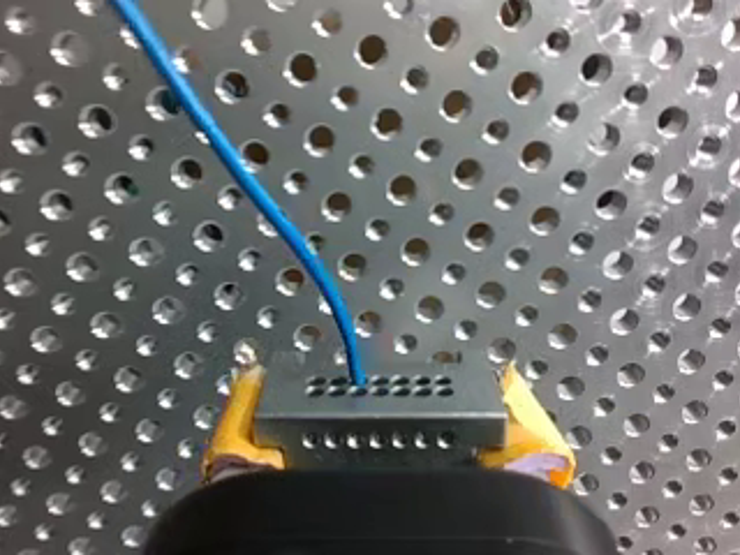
<question>What's the depth of the surface at 5,378 in this frame?
A: 22.6 cm B: 48.4 cm C: 10.6 cm D: 103.4 cm</question>
<answer>A</answer>
<question>The surface at 121,528 vs the surface at 468,197, which is nearer the lens?
A: the surface at 121,528 B: the surface at 468,197</question>
<answer>B</answer>
<question>What depth does the camera see the surface at 146,468 at?
A: 47.4 cm B: 24.0 cm</question>
<answer>B</answer>
<question>Is the surface at 107,132 more than 30 cm from where the picture was taken?
A: No B: Yes</question>
<answer>A</answer>
<question>Estimate depth: the surface at 45,119.
A: 9.2 cm B: 19.9 cm C: 4.3 cm</question>
<answer>B</answer>
<question>Please report the distance between the lens and the surface at 77,241.
A: 13.2 cm B: 8.3 cm C: 21.2 cm D: 33.9 cm</question>
<answer>C</answer>
<question>Please give distance of the surface at 107,132 from the surface at 5,378.
A: 50.6 cm B: 15.9 cm C: 8.9 cm D: 28.4 cm</question>
<answer>C</answer>
